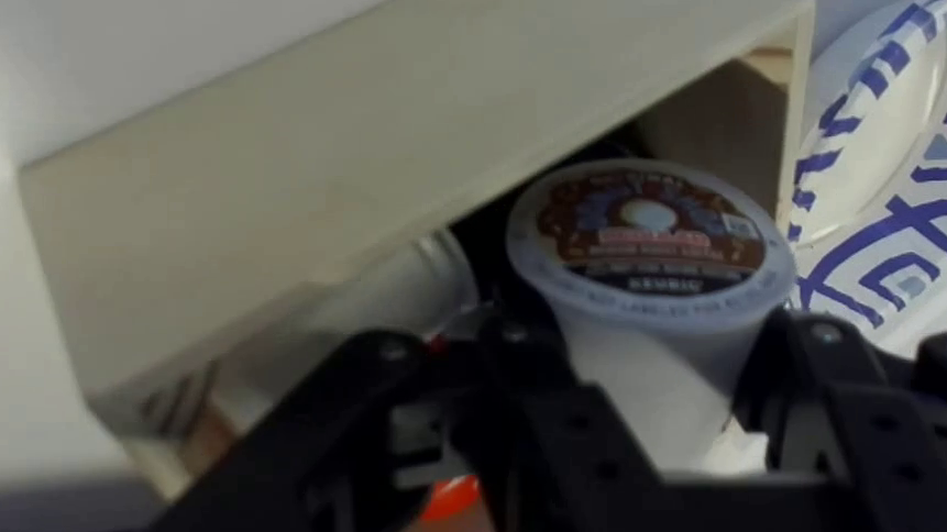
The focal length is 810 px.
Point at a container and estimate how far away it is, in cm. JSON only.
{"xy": [654, 258], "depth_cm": 14.0}
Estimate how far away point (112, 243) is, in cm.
12.5
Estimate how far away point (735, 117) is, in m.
0.162
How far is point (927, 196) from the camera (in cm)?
32.6
